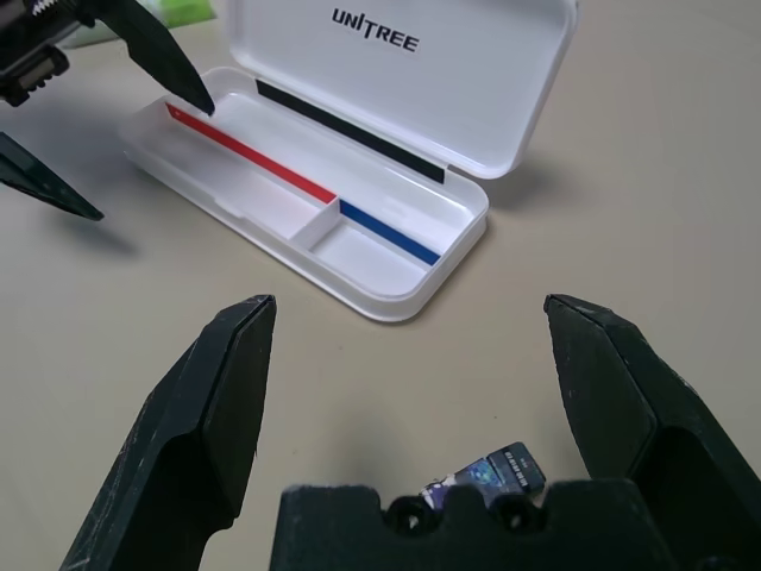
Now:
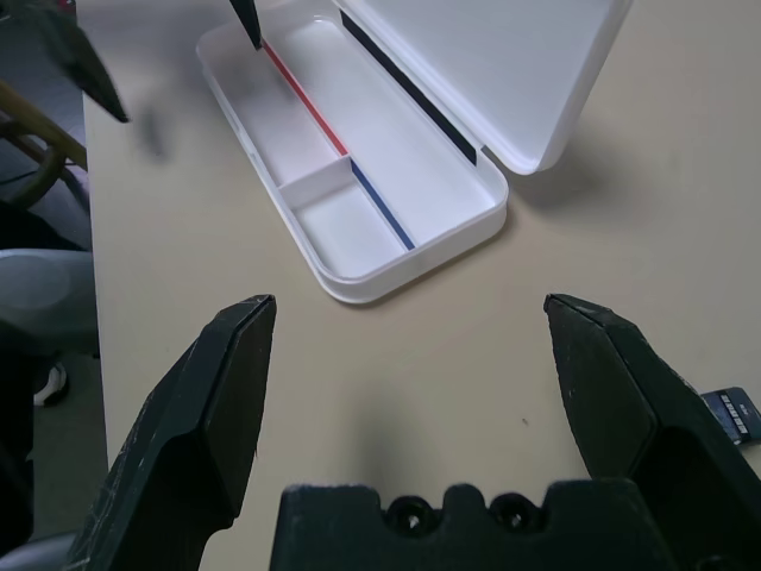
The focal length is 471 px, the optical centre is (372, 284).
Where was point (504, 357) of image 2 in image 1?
[320, 428]
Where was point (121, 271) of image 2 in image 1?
out of view
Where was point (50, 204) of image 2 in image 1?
out of view
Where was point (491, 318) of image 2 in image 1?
[307, 391]
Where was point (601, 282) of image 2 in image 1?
[405, 345]
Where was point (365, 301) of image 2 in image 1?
hidden
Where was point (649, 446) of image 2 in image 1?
on the gripper
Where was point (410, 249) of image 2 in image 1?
hidden
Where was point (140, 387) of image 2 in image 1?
out of view
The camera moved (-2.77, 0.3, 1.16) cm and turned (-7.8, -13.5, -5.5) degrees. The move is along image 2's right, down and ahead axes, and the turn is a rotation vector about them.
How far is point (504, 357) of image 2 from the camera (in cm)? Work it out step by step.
Match in image 1: (320, 428)
Lens distortion: small
Without the rotation = (320, 428) rotated by (7.8, 13.5, 5.5) degrees = (421, 360)
Shift in x = 421 - 504 = -83 px
Pixels from centre = 421 - 372 = 49 px
Depth = (focal length · move right - pixels from centre · move ahead) / shift = (471 · (-2.77) - 49 · 1.16) / (-83) = (-1304.67 - 56.84) / (-83) = -1361.51 / (-83) = 16.4 cm
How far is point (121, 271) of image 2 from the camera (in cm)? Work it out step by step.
Match in image 1: out of view, so can't triangulate
Depth ≈ 20.5 cm
